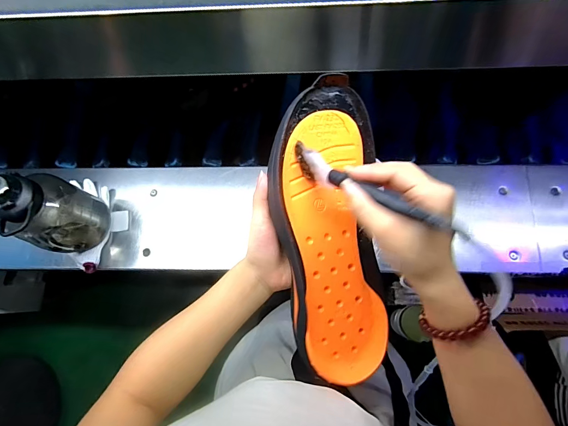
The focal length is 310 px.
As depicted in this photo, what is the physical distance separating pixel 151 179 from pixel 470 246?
27.46 inches

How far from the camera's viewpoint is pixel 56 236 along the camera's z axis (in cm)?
65.7

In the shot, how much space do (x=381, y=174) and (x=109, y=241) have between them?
2.063ft

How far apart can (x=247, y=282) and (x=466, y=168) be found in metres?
0.571

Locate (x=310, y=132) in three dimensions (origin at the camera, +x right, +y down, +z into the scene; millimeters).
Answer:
(27, -82, 327)

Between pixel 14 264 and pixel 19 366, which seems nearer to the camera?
pixel 14 264

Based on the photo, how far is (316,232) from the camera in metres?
0.328

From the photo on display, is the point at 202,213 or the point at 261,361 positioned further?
the point at 202,213

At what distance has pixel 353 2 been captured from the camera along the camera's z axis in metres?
0.303

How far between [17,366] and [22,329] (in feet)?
0.454

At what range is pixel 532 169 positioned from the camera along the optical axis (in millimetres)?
666

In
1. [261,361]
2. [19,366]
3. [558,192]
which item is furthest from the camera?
[19,366]

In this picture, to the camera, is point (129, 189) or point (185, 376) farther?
point (129, 189)

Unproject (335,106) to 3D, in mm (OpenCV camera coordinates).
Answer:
(53, -109, 326)

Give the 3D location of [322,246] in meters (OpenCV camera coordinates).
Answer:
(0.040, 0.036, 0.328)

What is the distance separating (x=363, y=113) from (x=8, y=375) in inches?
62.44

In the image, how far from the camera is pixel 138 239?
0.705m

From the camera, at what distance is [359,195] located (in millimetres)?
255

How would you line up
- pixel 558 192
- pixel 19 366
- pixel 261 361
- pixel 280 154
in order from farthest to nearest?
pixel 19 366, pixel 558 192, pixel 261 361, pixel 280 154

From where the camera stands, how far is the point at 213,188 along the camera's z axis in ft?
2.342

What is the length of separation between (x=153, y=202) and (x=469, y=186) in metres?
0.688

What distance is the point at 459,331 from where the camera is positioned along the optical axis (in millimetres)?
239

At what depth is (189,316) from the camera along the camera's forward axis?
0.329 metres
